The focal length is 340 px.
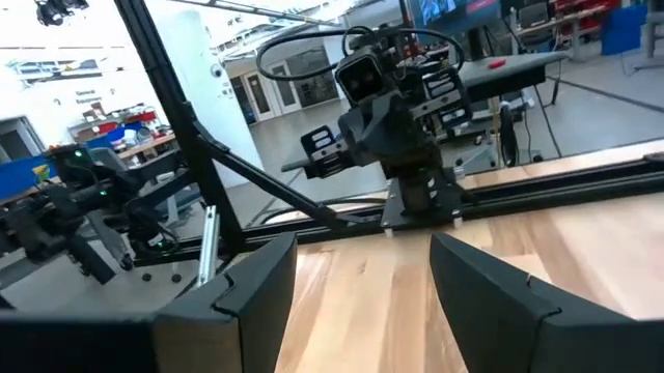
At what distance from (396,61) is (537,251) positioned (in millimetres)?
289

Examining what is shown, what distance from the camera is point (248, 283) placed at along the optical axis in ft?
0.23

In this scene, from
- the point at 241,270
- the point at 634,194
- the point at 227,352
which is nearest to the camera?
the point at 227,352

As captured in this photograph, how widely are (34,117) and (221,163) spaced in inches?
182.31

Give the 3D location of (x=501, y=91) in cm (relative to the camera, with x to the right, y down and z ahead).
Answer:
(47.0, -27.4, 93.0)

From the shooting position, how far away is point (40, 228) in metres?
0.57

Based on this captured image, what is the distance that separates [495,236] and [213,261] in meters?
0.47

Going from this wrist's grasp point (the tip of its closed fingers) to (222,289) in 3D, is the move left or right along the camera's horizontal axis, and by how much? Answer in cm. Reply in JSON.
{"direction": "left", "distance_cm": 3.3}

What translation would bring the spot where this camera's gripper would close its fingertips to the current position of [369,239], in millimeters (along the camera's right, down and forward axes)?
(54, 66, 468)

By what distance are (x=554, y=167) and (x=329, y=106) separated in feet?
15.94

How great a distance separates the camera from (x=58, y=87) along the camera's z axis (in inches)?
159.72

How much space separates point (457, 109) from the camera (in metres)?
0.36

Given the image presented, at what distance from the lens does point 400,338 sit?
1.169ft

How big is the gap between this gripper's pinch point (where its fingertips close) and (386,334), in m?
0.30

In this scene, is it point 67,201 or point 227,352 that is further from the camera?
point 67,201

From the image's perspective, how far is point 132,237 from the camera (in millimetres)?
754

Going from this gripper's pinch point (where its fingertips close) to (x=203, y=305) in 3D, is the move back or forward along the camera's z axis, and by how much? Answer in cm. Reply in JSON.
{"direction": "back", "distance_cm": 4.8}

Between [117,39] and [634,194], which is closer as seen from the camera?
[634,194]

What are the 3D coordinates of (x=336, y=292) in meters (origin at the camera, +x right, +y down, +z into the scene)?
(0.006, 0.142, 0.468)

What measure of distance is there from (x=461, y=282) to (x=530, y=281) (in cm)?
1.7

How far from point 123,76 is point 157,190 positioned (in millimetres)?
4762

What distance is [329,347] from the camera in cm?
37.6

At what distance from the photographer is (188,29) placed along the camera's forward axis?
377.1cm

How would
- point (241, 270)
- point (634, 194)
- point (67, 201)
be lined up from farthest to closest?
point (67, 201) → point (634, 194) → point (241, 270)

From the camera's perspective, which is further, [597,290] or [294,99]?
[294,99]

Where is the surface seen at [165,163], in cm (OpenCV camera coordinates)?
(-43.2, -7.0, 87.1)

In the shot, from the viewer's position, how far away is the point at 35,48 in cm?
392.8
